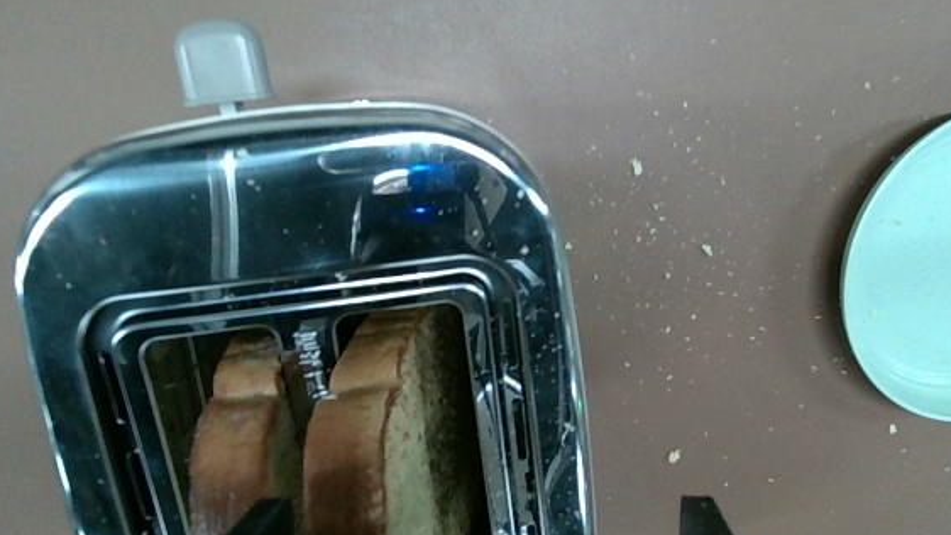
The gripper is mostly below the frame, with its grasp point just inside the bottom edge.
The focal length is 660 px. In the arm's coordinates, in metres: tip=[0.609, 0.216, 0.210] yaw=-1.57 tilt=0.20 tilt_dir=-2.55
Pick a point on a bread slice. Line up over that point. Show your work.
Bread slice: at (391, 457)
Where the gripper would land: (483, 447)
Error right in the picture: about -0.022 m
Error up in the picture: about 0.016 m
Picture right, in the arm's axes = (cos(yaw), sin(yaw)) = (cos(-1.57), sin(-1.57)) = (0.001, -1.000)
Picture up, in the arm's axes = (-sin(yaw), cos(yaw)) = (1.000, 0.001)
Move = error right * picture right + error up * picture up = -0.022 * (0.001, -1.000) + 0.016 * (1.000, 0.001) = (0.016, 0.022) m
New position = tip + move = (0.609, 0.216) + (0.016, 0.022) = (0.625, 0.238) m
Distance to move = sqrt(0.016^2 + 0.022^2) = 0.027 m
Lined up to begin with (within 0.02 m)? 0.027 >= 0.02, so no
